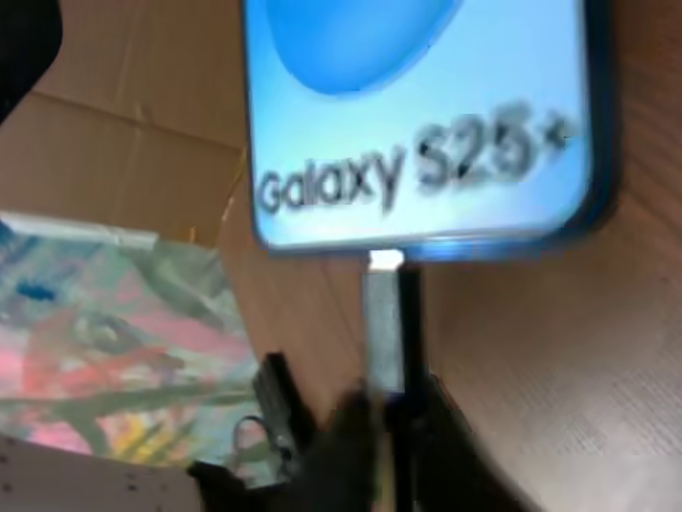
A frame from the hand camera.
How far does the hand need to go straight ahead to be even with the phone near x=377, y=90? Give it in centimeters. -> 0.8
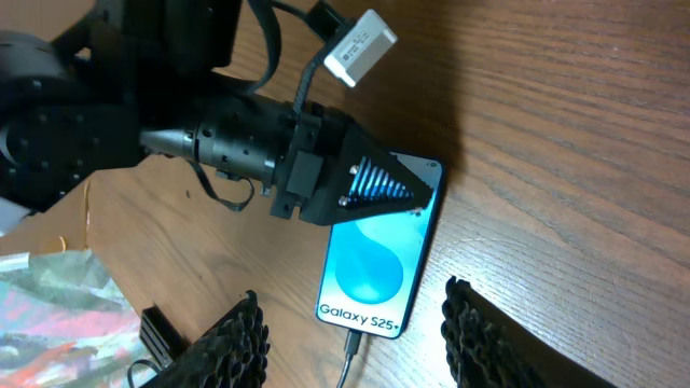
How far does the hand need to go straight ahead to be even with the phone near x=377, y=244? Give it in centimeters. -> 16.6
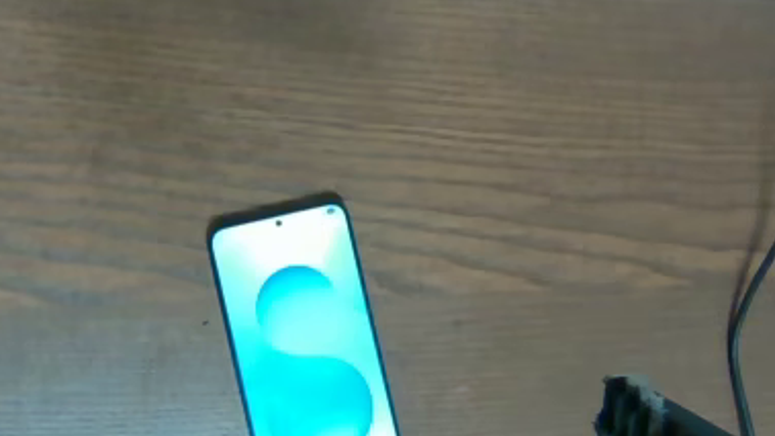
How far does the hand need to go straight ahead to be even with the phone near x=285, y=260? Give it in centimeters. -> 21.7
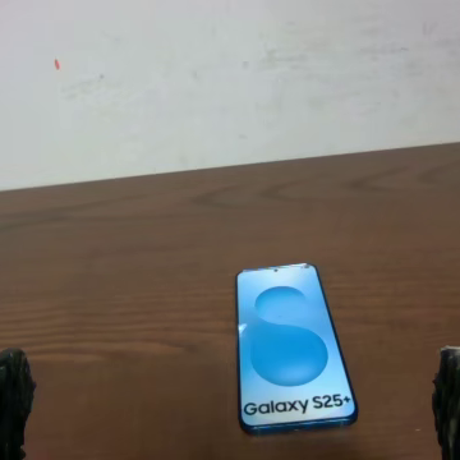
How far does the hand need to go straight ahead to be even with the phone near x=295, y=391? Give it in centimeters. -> 12.6
